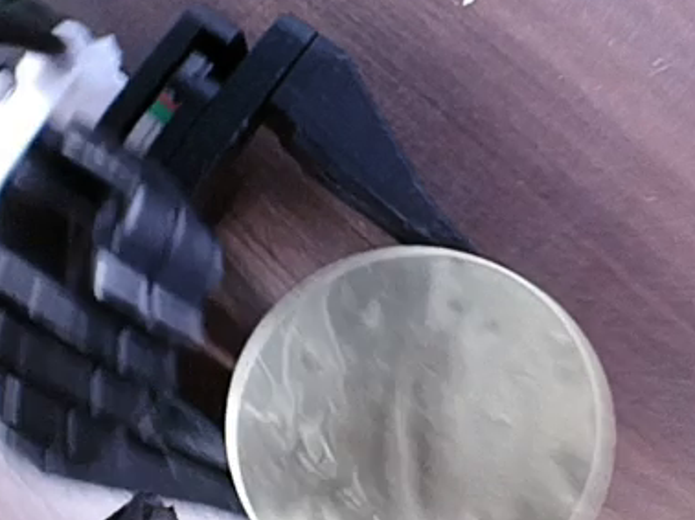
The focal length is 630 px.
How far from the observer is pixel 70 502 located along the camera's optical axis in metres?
0.20

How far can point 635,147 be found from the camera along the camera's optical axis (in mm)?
195

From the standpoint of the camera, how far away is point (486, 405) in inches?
4.90

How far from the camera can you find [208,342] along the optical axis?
0.20 metres

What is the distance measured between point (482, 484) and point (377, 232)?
0.10 meters

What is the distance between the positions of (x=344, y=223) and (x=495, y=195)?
0.05m

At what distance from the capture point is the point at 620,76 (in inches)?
7.80

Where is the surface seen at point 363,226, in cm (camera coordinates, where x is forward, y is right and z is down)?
(19.8, 0.5, -1.1)

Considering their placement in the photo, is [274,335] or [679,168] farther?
[679,168]

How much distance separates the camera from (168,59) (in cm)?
12.5

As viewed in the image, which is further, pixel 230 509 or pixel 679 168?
pixel 679 168

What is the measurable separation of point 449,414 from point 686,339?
0.11 m

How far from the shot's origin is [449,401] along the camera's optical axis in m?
0.13

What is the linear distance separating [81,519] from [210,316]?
0.291 feet

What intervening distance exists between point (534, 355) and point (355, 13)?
0.456 feet

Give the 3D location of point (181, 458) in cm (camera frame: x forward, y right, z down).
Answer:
(13.9, -4.0, 4.6)

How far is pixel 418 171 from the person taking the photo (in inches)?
7.84

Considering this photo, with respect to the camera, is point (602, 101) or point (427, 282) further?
point (602, 101)

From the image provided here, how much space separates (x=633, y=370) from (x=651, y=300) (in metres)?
0.02

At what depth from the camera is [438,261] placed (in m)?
0.13

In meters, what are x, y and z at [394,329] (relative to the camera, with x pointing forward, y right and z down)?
(0.130, 0.010, 0.015)
